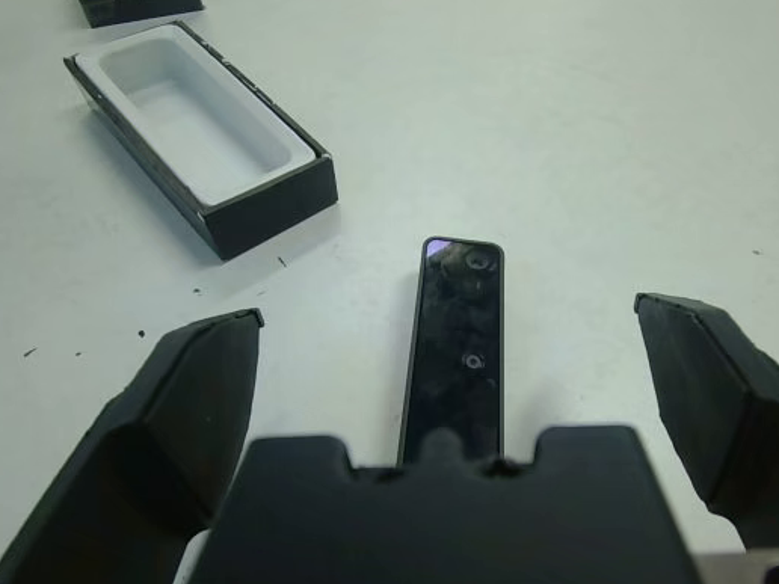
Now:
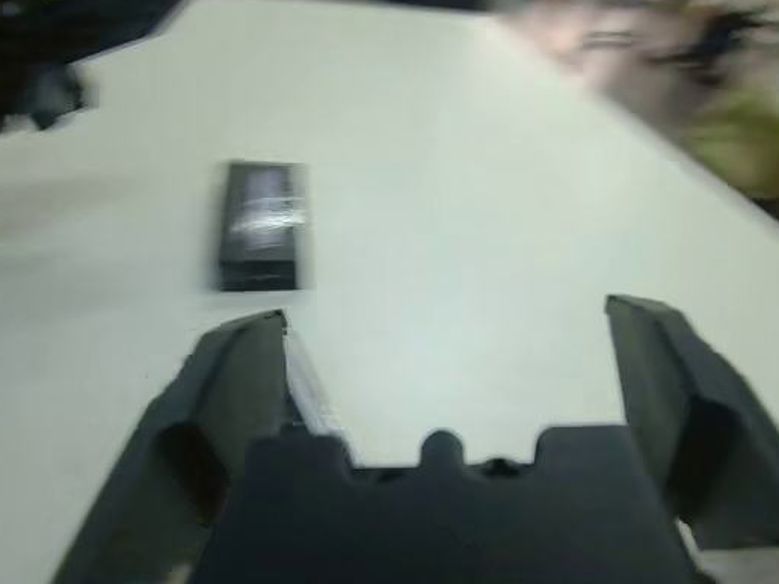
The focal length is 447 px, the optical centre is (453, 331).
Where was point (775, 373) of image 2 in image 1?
out of view
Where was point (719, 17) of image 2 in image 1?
out of view
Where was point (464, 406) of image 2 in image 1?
[425, 94]
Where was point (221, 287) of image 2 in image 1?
[89, 19]
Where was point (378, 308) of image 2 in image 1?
[294, 16]
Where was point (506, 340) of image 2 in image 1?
[463, 28]
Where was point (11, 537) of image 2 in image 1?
out of view
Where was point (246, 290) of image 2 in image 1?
[122, 19]
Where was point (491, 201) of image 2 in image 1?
out of view
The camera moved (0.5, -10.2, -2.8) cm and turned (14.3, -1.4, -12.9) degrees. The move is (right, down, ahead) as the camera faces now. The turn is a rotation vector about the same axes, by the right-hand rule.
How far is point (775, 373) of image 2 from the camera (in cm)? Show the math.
Match in image 1: out of view, so can't triangulate
Depth ≈ 34.9 cm
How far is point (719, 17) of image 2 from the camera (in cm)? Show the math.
Match in image 1: out of view, so can't triangulate
Depth ≈ 308.8 cm
